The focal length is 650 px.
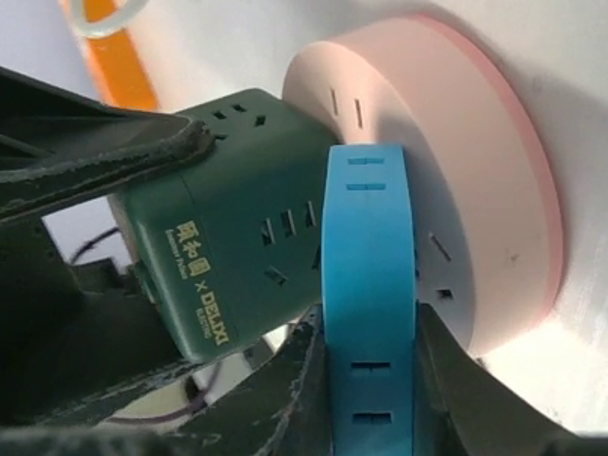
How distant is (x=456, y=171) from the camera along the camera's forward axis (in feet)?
0.456

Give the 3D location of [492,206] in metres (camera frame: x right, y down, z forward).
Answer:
(0.042, -0.005, 0.141)

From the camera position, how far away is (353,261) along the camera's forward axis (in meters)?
0.114

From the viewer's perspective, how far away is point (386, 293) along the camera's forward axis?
11.3cm

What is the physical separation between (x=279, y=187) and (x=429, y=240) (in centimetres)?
4.2

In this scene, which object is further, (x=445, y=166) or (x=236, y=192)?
(x=236, y=192)

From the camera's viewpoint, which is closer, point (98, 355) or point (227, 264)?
point (227, 264)

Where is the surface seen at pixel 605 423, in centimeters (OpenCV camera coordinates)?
(8.1, 5.3, 16.7)

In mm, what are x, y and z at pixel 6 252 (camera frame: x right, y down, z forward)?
(-94, 8, 219)

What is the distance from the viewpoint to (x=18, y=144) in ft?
0.573

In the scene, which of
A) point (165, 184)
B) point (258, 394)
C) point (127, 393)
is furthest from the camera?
point (127, 393)

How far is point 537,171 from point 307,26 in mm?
124

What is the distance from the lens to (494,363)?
20.9 centimetres

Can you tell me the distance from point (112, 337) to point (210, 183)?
78 mm

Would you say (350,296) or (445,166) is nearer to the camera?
(350,296)

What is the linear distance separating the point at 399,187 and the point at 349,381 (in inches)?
1.51

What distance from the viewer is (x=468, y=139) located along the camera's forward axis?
14.1 centimetres

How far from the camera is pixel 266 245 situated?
6.91 inches

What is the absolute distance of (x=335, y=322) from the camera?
0.375 ft

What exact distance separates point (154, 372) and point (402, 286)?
0.108 m

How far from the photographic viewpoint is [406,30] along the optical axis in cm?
16.0

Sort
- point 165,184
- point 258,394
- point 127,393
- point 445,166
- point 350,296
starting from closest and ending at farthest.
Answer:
1. point 258,394
2. point 350,296
3. point 445,166
4. point 165,184
5. point 127,393

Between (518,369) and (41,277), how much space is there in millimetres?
160
